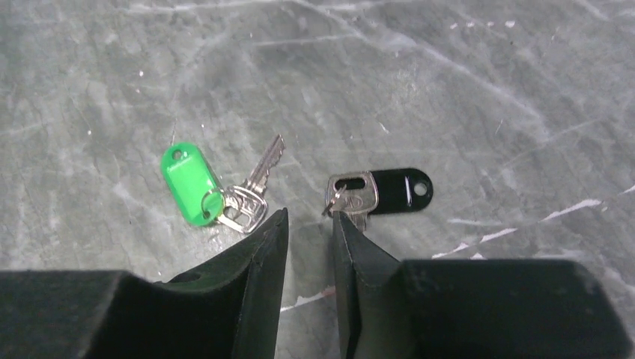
**Less than 9.1 inches between the lens and pixel 597,166?**
Yes

**Less than 1.3 inches between the lens and pixel 359,335?**
No

**Less than 10 inches between the lens and pixel 554,115?**
Yes

**Less than 10 inches between the lens and pixel 102,42?**
Yes

